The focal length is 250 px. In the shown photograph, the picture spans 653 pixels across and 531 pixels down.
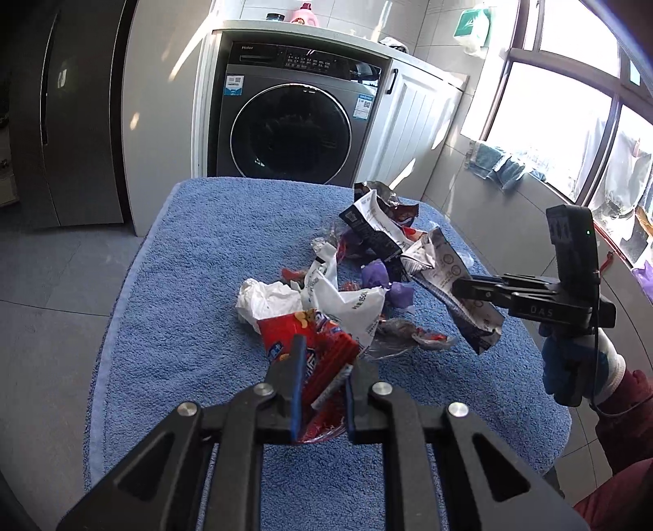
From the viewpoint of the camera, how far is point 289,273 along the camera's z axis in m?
0.28

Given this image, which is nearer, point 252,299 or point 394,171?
point 252,299

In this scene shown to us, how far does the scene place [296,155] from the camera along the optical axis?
3.044 ft

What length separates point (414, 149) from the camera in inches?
40.77

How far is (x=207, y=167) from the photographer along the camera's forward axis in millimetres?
923

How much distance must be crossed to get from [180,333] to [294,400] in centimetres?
18.9

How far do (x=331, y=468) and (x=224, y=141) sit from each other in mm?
1037

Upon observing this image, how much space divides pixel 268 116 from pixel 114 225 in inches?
37.76

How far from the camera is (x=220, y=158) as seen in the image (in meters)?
0.88

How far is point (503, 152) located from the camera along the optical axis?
0.72m

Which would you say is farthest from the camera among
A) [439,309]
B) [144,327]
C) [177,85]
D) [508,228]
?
[508,228]

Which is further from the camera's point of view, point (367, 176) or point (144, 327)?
point (367, 176)

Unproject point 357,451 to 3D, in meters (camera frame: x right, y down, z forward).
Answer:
(0.028, 0.144, 0.167)

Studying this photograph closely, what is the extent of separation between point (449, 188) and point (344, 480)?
121.3cm

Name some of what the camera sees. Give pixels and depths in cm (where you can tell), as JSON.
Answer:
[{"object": "blue towel", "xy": [183, 286], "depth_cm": 25.0}, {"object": "crumpled tissue", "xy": [265, 298], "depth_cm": 22.8}, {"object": "red snack wrapper", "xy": [323, 347]}, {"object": "tall grey fridge", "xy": [69, 114]}, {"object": "washing machine", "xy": [289, 122], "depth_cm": 82.7}]

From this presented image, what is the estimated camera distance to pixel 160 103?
594mm

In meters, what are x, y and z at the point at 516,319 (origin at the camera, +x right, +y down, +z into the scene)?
(0.335, 0.076, 0.334)

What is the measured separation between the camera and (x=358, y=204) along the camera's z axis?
0.987 ft
